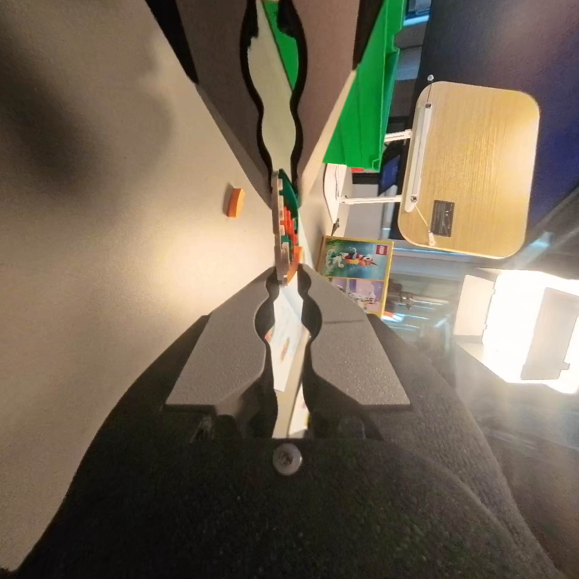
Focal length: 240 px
Between the loose orange curved brick at x=234, y=201 and the green bin at x=360, y=102, the greater distance from the camera belongs to the green bin.
The straight-line distance between the instruction booklet at x=286, y=329 and the wooden chair seat at x=470, y=168 is 47.8 centimeters.
From where the picture was taken, the instruction booklet at x=286, y=329 is about 38.4 centimeters away.
Looking through the camera, the lego box at x=355, y=269 is about 48.8 centimeters away.
The camera depth at the plate at x=279, y=231 is 11.3 centimeters.
